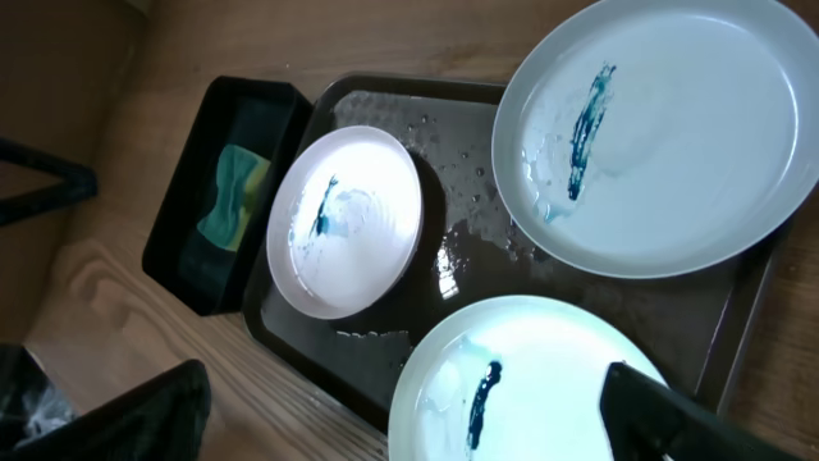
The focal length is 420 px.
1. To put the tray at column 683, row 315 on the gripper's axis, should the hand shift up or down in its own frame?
down
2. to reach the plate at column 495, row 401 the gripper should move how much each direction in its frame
61 mm right, 155 mm down, 139 mm forward
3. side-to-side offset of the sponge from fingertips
184 mm left
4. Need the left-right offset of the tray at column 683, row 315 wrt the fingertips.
168 mm right
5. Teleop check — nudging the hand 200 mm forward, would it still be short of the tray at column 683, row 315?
no
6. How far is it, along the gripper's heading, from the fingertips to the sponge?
378 mm
